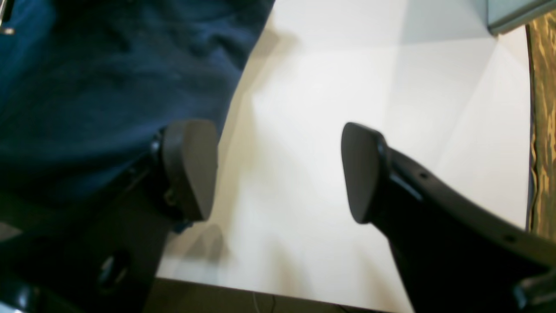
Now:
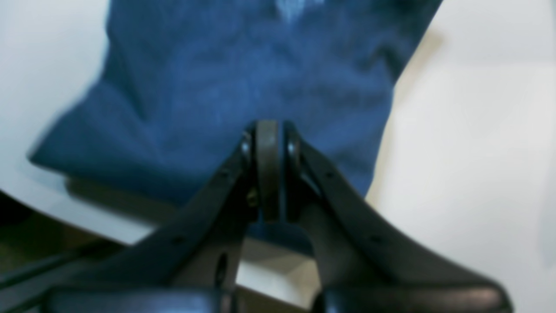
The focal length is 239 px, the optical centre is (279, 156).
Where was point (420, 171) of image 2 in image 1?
[281, 143]
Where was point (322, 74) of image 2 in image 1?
[180, 60]
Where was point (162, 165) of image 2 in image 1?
[4, 156]
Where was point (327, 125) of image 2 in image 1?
[186, 107]
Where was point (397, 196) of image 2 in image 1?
[261, 167]
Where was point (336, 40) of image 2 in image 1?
[194, 28]
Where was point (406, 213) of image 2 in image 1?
[270, 180]
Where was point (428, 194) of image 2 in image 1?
[288, 163]
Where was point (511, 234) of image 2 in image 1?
hidden
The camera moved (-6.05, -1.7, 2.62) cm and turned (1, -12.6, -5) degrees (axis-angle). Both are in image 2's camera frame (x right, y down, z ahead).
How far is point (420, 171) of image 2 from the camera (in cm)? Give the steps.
In image 1: (281, 143)
Lens distortion: small
Corrected for the turn = (281, 143) rotated by (-1, 12.6, 5) degrees = (335, 149)
Shift in x = 335 - 420 = -85 px
Pixels from centre = 335 - 279 = 56 px
Depth = (focal length × move right - pixels from centre × move ahead) / shift = (239 × (-6.05) - 56 × 2.62) / (-85) = (-1445.95 - 146.72) / (-85) = -1592.67 / (-85) = 18.7 cm
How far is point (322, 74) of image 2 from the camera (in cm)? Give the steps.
In image 1: (180, 60)
Lens distortion: small
Corrected for the turn = (180, 60) rotated by (-1, 12.6, 5) degrees = (245, 65)
Shift in x = 245 - 322 = -77 px
Pixels from centre = 245 - 279 = -34 px
Depth = (focal length × move right - pixels from centre × move ahead) / shift = (239 × (-6.05) - (-34) × 2.62) / (-77) = (-1445.95 - (-89.08)) / (-77) = -1356.87 / (-77) = 17.6 cm
